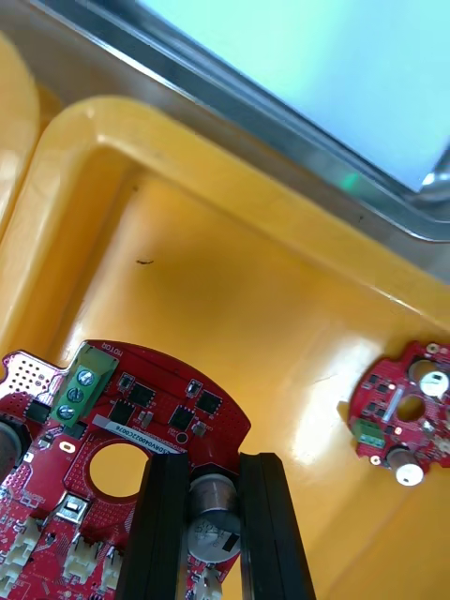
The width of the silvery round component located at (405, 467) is 1.5 cm.
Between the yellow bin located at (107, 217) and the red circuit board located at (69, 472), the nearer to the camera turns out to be the red circuit board.
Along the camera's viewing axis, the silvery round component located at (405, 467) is 22.8 cm out.
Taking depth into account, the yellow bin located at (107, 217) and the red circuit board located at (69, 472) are 11.9 cm apart.
